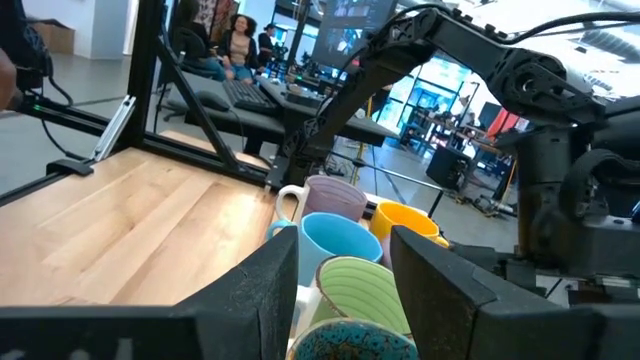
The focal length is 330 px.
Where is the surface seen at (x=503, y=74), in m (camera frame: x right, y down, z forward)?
(0.196, -0.112, 0.338)

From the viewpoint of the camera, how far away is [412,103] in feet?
16.082

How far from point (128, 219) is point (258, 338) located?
18.85 inches

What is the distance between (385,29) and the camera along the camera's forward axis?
500 millimetres

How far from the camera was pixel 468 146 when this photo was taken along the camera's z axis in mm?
4647

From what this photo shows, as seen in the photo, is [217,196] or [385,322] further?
[217,196]

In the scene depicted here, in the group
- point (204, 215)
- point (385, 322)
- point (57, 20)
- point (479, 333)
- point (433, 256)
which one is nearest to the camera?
point (479, 333)

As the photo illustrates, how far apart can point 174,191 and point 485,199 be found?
4328 mm

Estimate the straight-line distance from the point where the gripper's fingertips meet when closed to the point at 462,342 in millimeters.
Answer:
51

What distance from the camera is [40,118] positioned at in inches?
26.12

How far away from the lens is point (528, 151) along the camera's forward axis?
0.994 feet

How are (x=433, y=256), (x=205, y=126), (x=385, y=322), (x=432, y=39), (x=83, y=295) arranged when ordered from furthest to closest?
(x=205, y=126)
(x=432, y=39)
(x=83, y=295)
(x=385, y=322)
(x=433, y=256)

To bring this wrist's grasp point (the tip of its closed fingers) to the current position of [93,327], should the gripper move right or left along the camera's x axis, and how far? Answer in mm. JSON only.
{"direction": "left", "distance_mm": 35}

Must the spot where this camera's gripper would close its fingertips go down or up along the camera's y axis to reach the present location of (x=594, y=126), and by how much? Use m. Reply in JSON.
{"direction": "up", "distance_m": 0.067}

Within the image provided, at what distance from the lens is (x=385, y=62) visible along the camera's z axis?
1.668 ft

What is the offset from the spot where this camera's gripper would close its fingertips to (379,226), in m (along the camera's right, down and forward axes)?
(0.072, 0.041, 0.319)

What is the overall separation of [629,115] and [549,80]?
0.067 metres

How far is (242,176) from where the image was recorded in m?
0.715

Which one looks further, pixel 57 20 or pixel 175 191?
pixel 57 20

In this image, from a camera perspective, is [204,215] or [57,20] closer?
[204,215]

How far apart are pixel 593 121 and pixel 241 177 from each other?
0.598m

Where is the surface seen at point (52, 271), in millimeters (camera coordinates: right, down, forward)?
(-283, 96, 343)

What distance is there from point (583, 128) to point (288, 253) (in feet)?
1.069

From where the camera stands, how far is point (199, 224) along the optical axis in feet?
1.683

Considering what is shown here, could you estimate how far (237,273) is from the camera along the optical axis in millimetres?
73

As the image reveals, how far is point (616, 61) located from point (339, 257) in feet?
19.422

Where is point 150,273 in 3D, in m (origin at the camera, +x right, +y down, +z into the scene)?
(-0.200, 0.110, 0.387)
